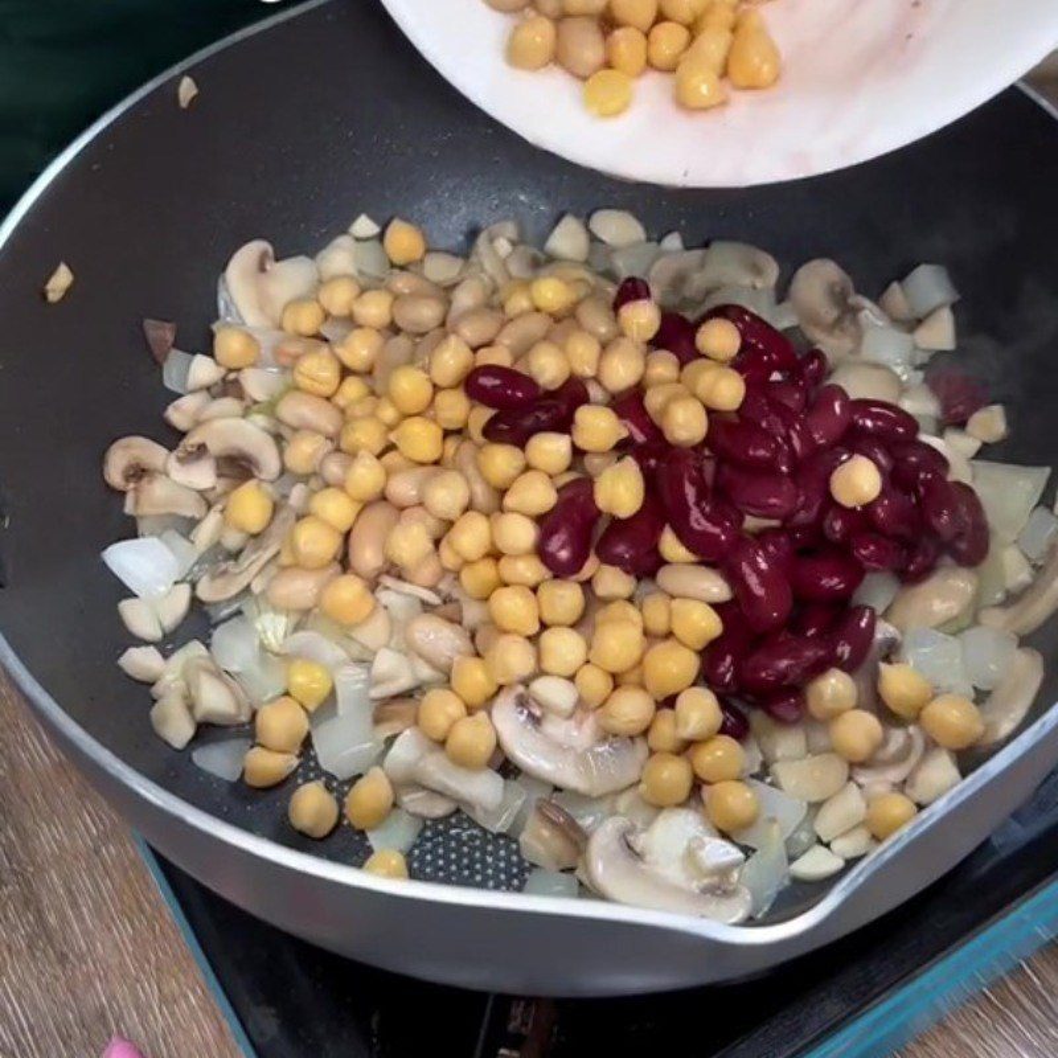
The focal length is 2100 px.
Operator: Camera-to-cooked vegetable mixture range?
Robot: 17.5 in
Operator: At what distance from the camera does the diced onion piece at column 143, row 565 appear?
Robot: 17.8 in
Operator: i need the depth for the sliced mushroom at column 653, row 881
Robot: 15.4 in
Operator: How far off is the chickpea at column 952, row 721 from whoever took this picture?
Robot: 16.0 in
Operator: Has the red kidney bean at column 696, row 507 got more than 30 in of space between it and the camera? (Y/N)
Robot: N
